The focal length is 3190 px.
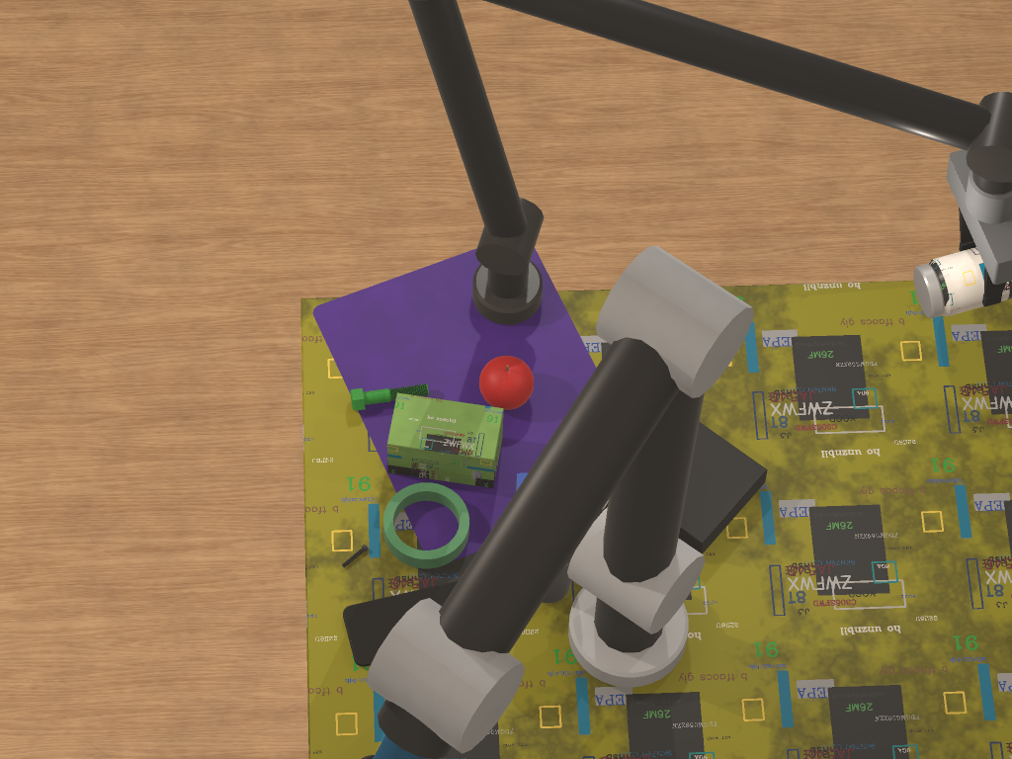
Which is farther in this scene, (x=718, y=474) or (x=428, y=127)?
(x=428, y=127)

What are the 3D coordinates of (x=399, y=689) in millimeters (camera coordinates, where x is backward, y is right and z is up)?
(-2988, -99, -290)

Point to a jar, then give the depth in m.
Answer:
(953, 284), 3.477 m

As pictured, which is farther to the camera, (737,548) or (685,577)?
(737,548)

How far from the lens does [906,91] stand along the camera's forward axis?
10.690ft

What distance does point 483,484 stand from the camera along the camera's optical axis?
3.697 m

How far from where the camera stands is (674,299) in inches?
117.20

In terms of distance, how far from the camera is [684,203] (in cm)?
494.3

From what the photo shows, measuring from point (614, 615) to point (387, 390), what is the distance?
431 millimetres

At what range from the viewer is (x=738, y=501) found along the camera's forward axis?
366.4cm

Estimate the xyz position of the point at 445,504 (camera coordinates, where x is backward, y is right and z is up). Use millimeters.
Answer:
(-3687, -70, -144)

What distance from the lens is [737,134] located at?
197.14 inches

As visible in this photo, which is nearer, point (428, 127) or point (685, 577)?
point (685, 577)

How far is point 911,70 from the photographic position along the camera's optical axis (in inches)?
199.76

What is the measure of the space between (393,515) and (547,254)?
4.262 feet

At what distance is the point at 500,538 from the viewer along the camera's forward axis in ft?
9.826

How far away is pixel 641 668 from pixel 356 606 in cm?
33.3

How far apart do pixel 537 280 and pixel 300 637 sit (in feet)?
3.183
